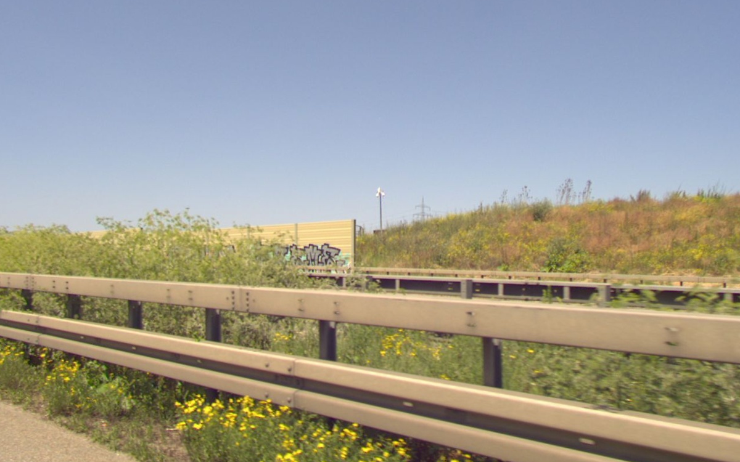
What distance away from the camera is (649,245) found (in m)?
28.7

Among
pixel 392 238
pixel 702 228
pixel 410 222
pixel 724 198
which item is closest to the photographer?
pixel 702 228

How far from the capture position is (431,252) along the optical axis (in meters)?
35.6

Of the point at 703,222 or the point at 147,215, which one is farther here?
the point at 703,222

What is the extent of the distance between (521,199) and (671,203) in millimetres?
8622

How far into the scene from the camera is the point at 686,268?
26.3 m

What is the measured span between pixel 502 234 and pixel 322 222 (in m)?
11.1

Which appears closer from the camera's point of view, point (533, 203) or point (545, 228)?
point (545, 228)

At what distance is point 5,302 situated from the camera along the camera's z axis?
8483mm

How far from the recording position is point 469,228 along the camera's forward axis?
1517 inches

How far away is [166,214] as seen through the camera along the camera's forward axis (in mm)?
7180

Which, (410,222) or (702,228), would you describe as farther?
(410,222)

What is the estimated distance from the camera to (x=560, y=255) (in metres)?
30.7

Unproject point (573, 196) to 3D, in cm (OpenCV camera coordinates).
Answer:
(1241, -203, 3762)

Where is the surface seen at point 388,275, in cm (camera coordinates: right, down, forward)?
(20, 47, 680)

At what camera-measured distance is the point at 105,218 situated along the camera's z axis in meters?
7.02

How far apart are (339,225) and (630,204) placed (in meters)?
16.7

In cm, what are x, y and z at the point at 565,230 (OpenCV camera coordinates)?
(1049, -5, 3310)

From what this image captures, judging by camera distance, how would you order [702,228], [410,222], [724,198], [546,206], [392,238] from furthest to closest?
[410,222] > [392,238] > [546,206] > [724,198] > [702,228]

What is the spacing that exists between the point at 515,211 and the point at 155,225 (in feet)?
107

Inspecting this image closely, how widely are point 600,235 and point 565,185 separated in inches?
279

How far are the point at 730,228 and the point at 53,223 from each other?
27969 millimetres

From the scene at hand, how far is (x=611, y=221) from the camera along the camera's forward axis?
1265 inches
